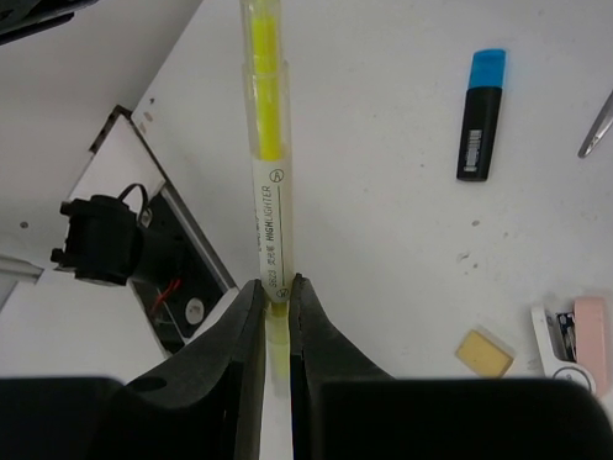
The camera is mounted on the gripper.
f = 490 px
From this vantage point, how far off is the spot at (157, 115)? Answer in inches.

27.3 in

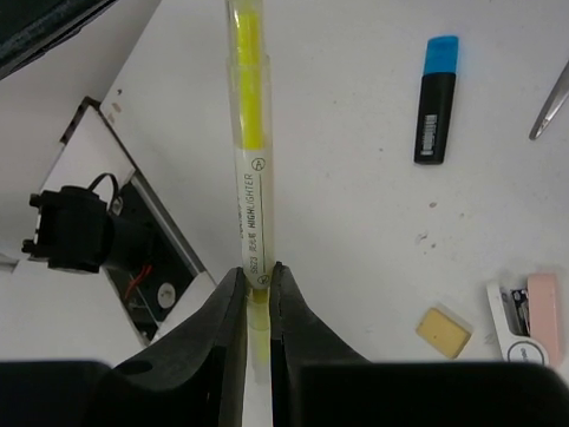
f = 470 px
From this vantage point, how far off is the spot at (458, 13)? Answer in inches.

15.3 in

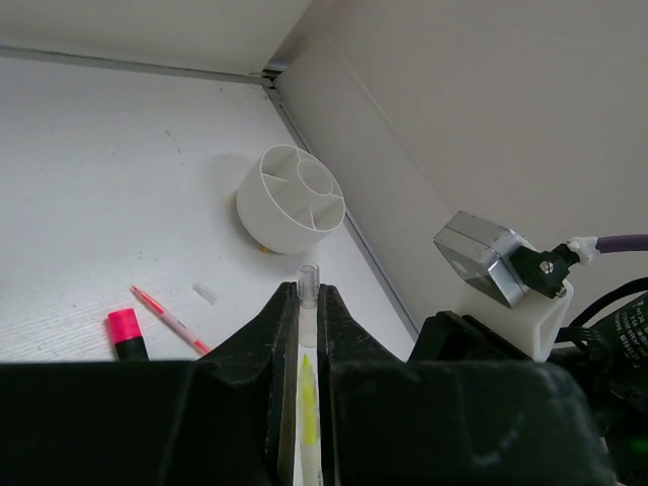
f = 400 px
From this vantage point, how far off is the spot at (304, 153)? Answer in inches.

23.4 in

